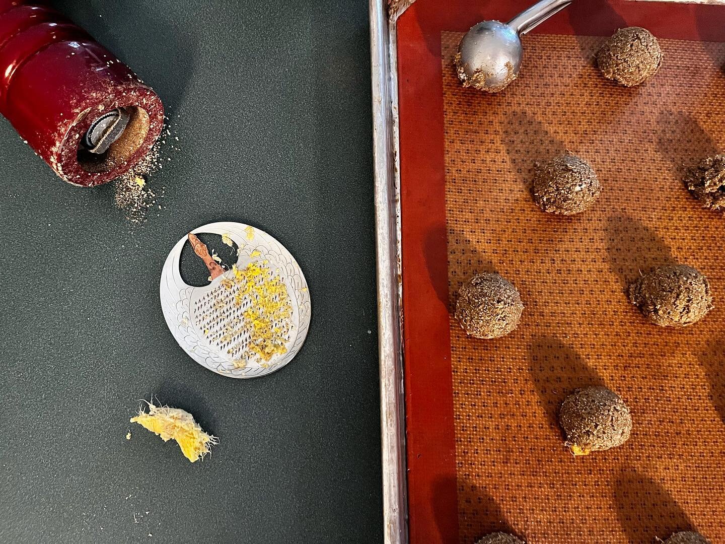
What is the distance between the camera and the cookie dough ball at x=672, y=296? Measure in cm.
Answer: 28.8 cm.
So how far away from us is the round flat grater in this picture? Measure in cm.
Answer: 33.4 cm.
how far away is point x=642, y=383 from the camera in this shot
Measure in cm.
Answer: 29.9 cm.
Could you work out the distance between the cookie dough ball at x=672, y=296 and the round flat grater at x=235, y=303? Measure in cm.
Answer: 22.9 cm.
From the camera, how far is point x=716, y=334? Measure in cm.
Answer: 30.5 cm.
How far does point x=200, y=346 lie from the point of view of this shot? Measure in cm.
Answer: 32.8 cm.
